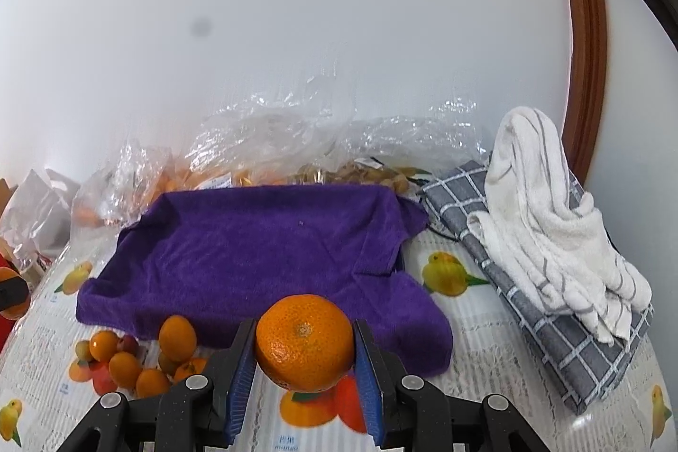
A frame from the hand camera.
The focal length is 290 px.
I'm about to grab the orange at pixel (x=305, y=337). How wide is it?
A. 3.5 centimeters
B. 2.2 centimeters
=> A
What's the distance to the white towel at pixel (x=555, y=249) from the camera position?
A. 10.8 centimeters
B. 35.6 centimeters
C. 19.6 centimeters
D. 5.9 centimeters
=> C
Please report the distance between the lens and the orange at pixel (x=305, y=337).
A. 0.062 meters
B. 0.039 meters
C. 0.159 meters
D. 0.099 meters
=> D
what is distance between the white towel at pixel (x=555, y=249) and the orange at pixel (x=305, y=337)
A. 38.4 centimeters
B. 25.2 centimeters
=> B
